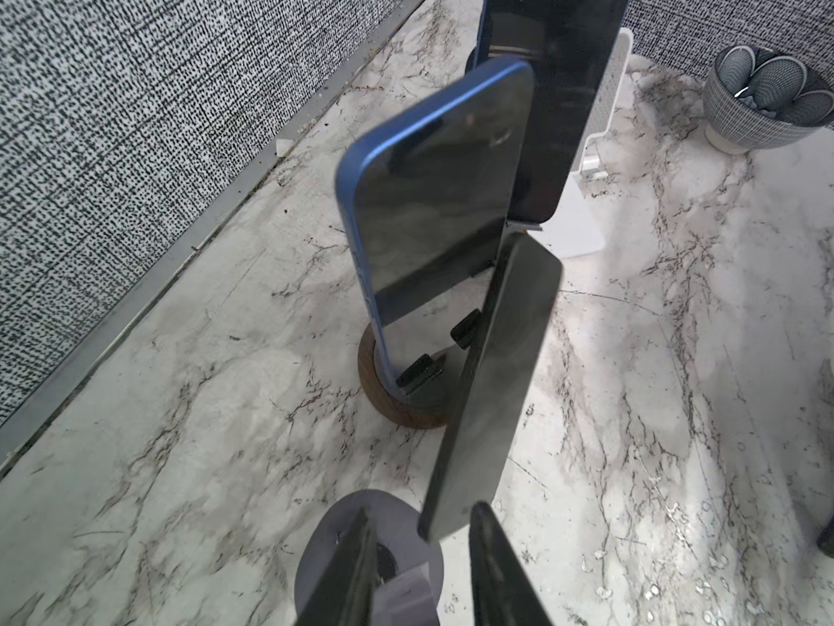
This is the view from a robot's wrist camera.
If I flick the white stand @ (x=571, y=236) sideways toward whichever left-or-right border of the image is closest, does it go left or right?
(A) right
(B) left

A

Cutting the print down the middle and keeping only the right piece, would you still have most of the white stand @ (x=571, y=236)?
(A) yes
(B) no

A

